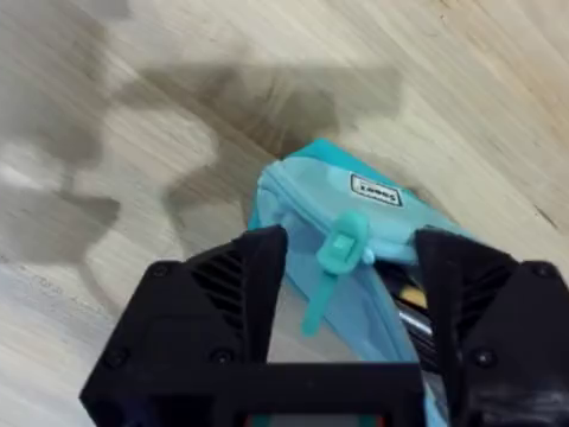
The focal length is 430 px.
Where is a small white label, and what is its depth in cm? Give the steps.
Location: (364, 187)
Edges: (351, 182), (401, 200)
Size in the image = sqrt((401 - 351)^2 + (200 - 182)^2) = 53 px
Actual size ≈ 3.1 cm
Depth = focal length * actual size / size in the image = 430 * 3.1 / 53 = 25.2 cm
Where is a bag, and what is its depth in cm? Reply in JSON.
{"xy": [349, 215], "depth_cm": 20.8}
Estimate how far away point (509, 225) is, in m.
0.325
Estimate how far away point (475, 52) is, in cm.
29.1
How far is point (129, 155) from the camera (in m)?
0.249
